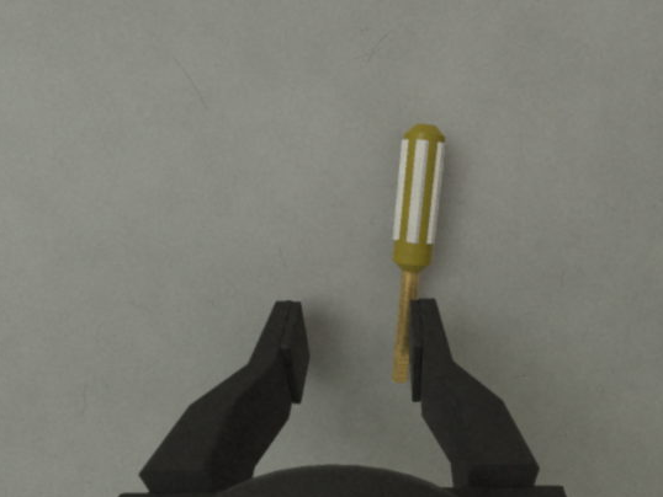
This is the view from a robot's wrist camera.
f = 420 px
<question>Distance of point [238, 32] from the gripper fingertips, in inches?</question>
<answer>4 inches</answer>
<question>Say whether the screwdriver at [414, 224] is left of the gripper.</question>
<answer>No</answer>
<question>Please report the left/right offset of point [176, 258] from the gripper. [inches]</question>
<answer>2 inches to the left</answer>
